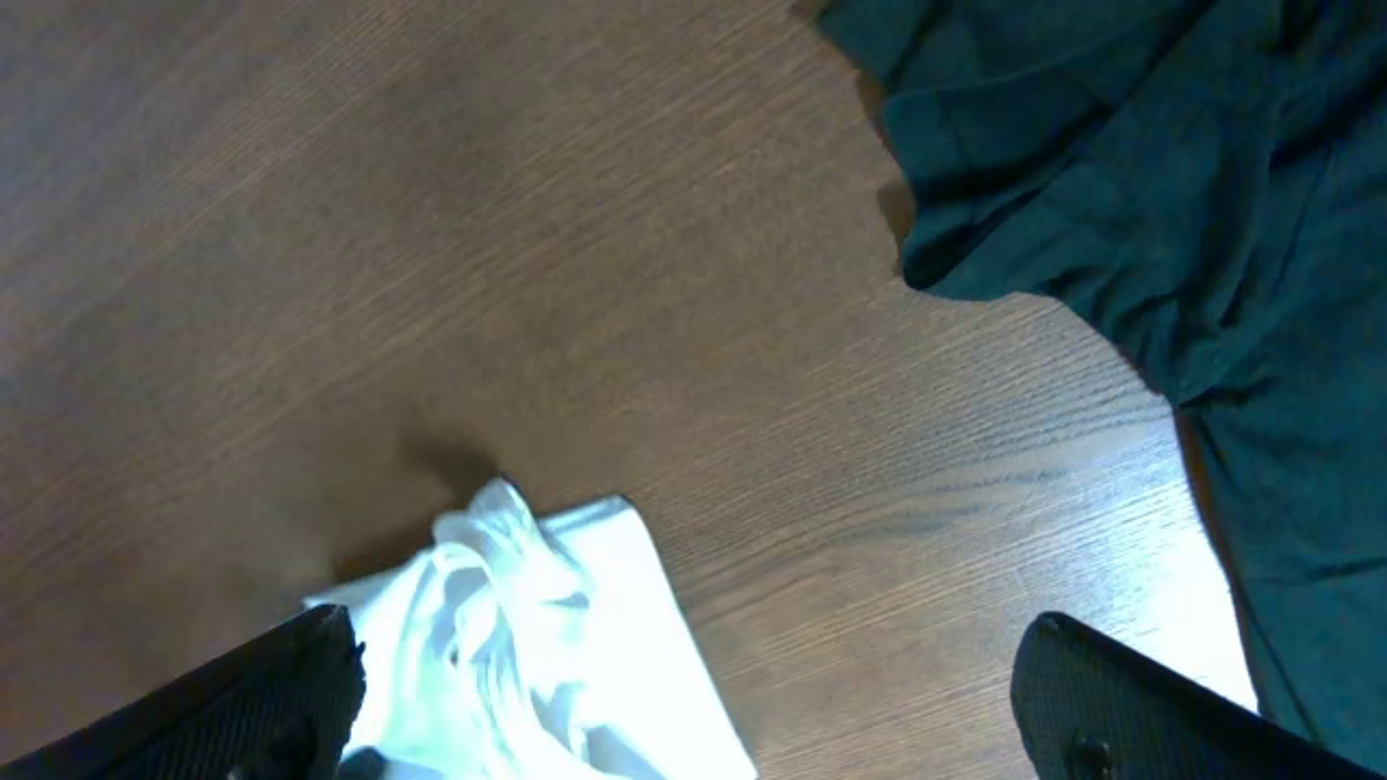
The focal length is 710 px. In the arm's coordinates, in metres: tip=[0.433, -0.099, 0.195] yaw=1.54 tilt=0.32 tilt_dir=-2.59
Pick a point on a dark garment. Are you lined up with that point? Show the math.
Dark garment: at (1138, 141)
Going straight down, the gripper lands at: (776, 392)
Gap right in the picture ≈ 0.122 m
Gap up in the picture ≈ 0.094 m
Picture right, in the arm's axes = (cos(yaw), sin(yaw)) = (cos(1.54), sin(1.54)) = (0.031, 1.000)
Picture up, in the arm's axes = (-sin(yaw), cos(yaw)) = (-1.000, 0.031)
Move = gap right × picture right + gap up × picture up = 0.122 × (0.031, 1.000) + 0.094 × (-1.000, 0.031) = (-0.090, 0.125) m
Goal = tip + move = (0.433, -0.099) + (-0.090, 0.125) = (0.343, 0.026) m
Distance to move = √((-0.090)² + 0.125²) = 0.154 m
Lined up (within 0.02 m)? 0.154 ≥ 0.02, so no
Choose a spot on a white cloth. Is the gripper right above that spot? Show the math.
White cloth: at (536, 674)
Going straight down, the gripper lands at: (776, 392)
Gap right in the picture ≈ -0.108 m
Gap up in the picture ≈ -0.136 m
Picture right, in the arm's axes = (cos(yaw), sin(yaw)) = (cos(1.54), sin(1.54)) = (0.031, 1.000)
Picture up, in the arm's axes = (-sin(yaw), cos(yaw)) = (-1.000, 0.031)
Move = gap right × picture right + gap up × picture up = -0.108 × (0.031, 1.000) + (-0.136) × (-1.000, 0.031) = (0.133, -0.112) m
Goal = tip + move = (0.433, -0.099) + (0.133, -0.112) = (0.566, -0.211) m
Distance to move = √(0.133² + (-0.112)²) = 0.174 m
Lined up (within 0.02 m)? 0.174 ≥ 0.02, so no
